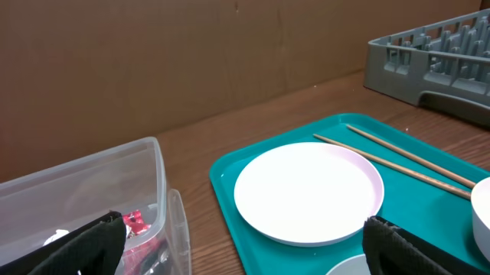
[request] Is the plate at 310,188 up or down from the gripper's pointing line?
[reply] Down
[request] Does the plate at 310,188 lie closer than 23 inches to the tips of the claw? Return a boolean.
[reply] True
